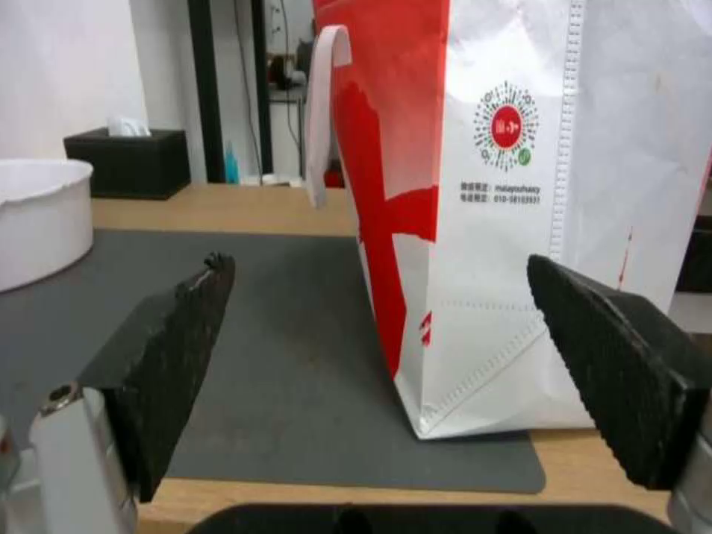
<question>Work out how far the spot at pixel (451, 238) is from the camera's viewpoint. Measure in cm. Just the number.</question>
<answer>26.9</answer>
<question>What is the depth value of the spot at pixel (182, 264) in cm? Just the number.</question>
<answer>55.4</answer>
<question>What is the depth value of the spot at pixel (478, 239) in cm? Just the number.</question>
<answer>26.8</answer>
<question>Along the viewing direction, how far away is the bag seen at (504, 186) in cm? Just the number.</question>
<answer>25.7</answer>
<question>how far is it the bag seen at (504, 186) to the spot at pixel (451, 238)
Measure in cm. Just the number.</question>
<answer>4.6</answer>
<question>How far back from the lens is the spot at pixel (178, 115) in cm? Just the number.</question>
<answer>97.9</answer>
